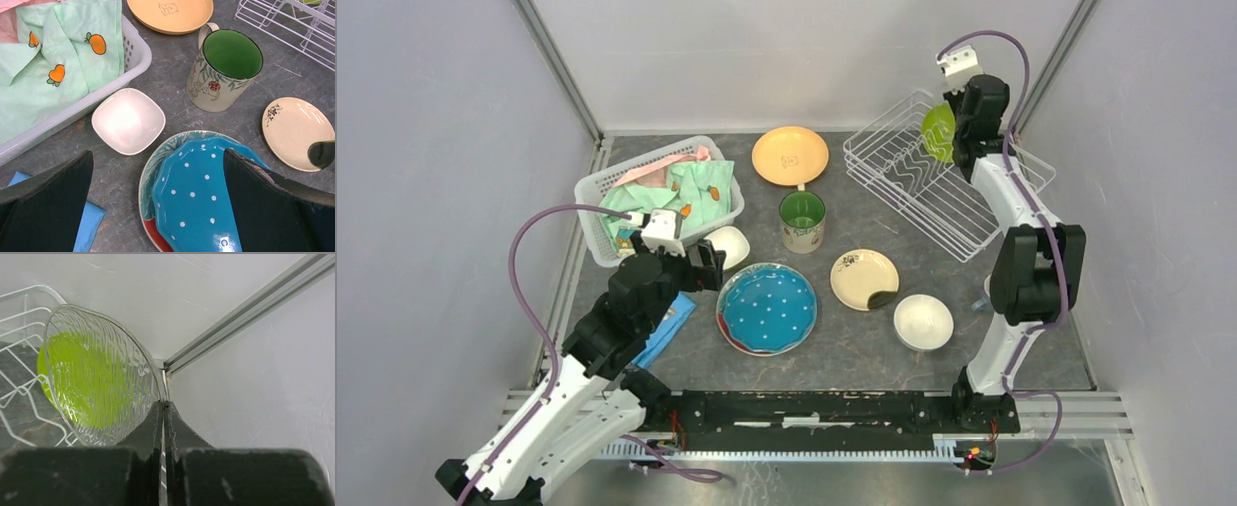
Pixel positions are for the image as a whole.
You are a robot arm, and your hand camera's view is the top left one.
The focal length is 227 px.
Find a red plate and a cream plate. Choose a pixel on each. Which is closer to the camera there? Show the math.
Red plate: at (157, 236), depth ~ 31.3 cm
Cream plate: at (295, 131), depth ~ 44.2 cm
Comparison: 31.3 < 44.2
Closer: red plate
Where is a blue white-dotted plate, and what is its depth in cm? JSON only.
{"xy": [201, 194], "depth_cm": 34.4}
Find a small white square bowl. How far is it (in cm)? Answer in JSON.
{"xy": [128, 121], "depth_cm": 38.6}
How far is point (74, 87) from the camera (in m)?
0.371
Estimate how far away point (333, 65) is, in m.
0.535
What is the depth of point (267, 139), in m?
0.413
